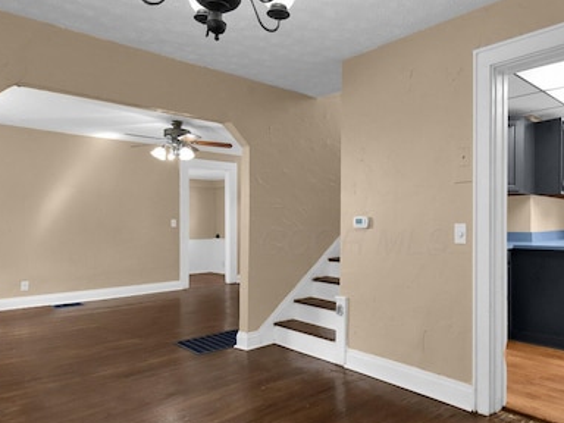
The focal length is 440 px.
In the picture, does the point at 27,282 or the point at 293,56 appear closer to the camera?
the point at 293,56

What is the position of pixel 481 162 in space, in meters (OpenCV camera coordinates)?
(1.20, -0.30, 2.52)

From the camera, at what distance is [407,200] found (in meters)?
3.00

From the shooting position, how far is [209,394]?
3.02m

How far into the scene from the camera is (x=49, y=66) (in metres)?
3.22

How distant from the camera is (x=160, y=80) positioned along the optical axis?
12.0ft

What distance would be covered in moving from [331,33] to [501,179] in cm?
151

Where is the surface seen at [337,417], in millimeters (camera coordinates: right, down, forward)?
(333, 1233, 2533)

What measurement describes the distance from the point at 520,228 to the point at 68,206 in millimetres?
5987

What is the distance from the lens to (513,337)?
3.95m

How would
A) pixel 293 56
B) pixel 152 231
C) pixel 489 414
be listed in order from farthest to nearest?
1. pixel 152 231
2. pixel 293 56
3. pixel 489 414

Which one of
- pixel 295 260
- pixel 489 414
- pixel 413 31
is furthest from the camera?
pixel 295 260

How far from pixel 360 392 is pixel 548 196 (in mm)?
3326

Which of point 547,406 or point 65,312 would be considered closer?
point 547,406

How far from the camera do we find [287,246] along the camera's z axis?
14.3 ft

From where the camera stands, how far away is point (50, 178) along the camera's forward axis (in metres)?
6.64

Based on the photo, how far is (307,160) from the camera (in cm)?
456

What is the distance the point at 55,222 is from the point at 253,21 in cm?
491

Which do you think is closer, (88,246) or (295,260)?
(295,260)

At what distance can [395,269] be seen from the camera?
10.0 ft

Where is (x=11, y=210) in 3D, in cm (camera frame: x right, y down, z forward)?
(-342, 2, 637)

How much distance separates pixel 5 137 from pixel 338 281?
4788 millimetres

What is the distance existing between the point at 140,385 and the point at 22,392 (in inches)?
29.1
